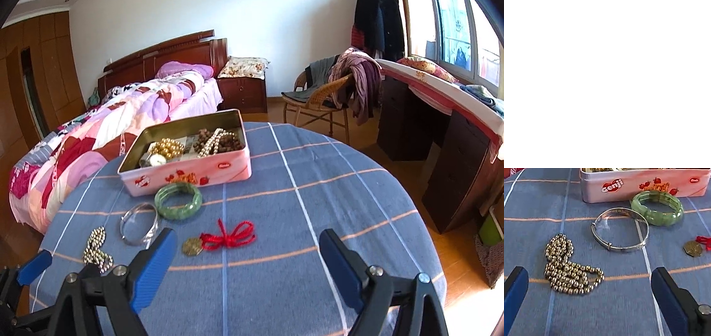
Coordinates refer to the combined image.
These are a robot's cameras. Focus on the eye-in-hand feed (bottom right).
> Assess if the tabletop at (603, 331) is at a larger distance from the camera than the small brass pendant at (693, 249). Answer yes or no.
no
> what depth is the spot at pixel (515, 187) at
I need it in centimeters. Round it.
27 cm
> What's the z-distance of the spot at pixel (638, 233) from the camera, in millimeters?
223 mm
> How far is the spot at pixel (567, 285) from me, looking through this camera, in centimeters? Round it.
17 cm
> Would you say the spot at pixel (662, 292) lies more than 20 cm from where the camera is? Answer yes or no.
no
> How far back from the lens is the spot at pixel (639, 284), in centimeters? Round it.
18 cm
